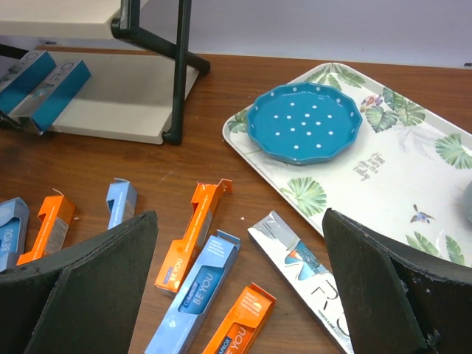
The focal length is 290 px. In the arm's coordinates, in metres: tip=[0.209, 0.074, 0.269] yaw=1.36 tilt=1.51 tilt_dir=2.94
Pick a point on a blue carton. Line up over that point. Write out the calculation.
Blue carton: pixel (175, 333)
Going straight down, the gripper lands at: (264, 312)
Error right in the image ≈ -0.102 m
Error up in the image ≈ -0.021 m
Image right, in the arm's axes = (cos(yaw), sin(yaw)) = (cos(1.36), sin(1.36)) = (0.209, 0.978)
Image up, in the arm's axes = (-sin(yaw), cos(yaw)) = (-0.978, 0.209)
Move = error right × image right + error up × image up = -0.102 × (0.209, 0.978) + (-0.021) × (-0.978, 0.209) = (-0.001, -0.104) m
Target = tip + move = (0.209, 0.074) + (-0.001, -0.104) = (0.208, -0.030) m
Distance to move = √((-0.001)² + (-0.104)²) = 0.104 m
Lined up before moving (within 0.02 m)? 0.104 ≥ 0.02, so no
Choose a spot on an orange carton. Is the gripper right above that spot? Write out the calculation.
Orange carton: pixel (184, 251)
Going straight down, the gripper lands at: (264, 312)
Error right in the image ≈ -0.101 m
Error up in the image ≈ 0.077 m
Image right, in the arm's axes = (cos(yaw), sin(yaw)) = (cos(1.36), sin(1.36)) = (0.209, 0.978)
Image up, in the arm's axes = (-sin(yaw), cos(yaw)) = (-0.978, 0.209)
Move = error right × image right + error up × image up = -0.101 × (0.209, 0.978) + 0.077 × (-0.978, 0.209) = (-0.096, -0.083) m
Target = tip + move = (0.209, 0.074) + (-0.096, -0.083) = (0.113, -0.009) m
Distance to move = √((-0.096)² + (-0.083)²) = 0.127 m
Lined up (within 0.02 m)? 0.127 ≥ 0.02, so no
